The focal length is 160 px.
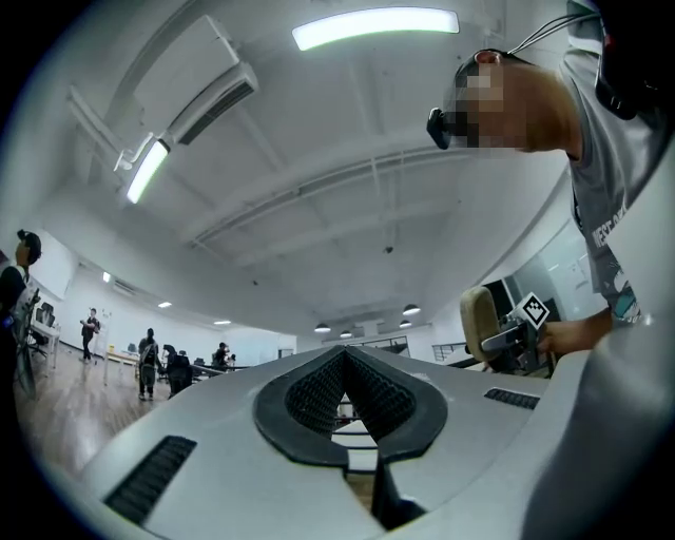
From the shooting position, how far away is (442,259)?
4785mm

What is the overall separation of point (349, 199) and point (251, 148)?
73.24 inches

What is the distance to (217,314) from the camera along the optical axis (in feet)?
12.033

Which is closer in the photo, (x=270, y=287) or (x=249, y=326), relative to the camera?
(x=249, y=326)

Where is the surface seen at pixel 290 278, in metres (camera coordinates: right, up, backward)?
(-1.804, -0.342, -5.410)

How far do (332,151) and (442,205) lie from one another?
8.479 ft

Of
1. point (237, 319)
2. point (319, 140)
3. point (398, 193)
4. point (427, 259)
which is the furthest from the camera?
point (427, 259)

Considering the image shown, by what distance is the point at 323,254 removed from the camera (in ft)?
14.569

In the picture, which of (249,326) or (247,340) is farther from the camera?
(247,340)

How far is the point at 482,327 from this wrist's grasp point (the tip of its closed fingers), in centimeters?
30.0

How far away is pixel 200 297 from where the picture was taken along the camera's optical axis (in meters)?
3.265

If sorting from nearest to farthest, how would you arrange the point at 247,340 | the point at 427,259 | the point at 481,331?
the point at 481,331
the point at 427,259
the point at 247,340

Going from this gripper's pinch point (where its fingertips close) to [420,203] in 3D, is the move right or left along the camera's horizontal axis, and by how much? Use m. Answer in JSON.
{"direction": "right", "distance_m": 1.636}

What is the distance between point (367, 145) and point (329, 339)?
9403mm

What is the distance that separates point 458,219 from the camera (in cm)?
329.4

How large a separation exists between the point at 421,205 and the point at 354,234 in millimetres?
1662

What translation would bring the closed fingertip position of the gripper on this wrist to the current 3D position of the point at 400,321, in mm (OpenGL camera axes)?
(3335, -2946, -8527)

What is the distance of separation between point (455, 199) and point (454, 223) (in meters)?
0.751

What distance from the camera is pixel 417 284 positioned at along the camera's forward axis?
670.8cm

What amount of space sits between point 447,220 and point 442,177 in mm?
1447

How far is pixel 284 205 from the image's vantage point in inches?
98.79

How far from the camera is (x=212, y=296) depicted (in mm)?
3600

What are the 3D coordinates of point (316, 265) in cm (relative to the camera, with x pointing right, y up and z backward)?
(-77.8, 12.2, -486.8)

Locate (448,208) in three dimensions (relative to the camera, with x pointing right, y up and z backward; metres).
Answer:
(2.404, 1.378, -3.079)

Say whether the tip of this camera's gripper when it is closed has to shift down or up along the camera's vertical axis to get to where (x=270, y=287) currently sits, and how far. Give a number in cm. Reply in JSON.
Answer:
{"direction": "down", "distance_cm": 64.1}

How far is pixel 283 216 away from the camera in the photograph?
3.070 m
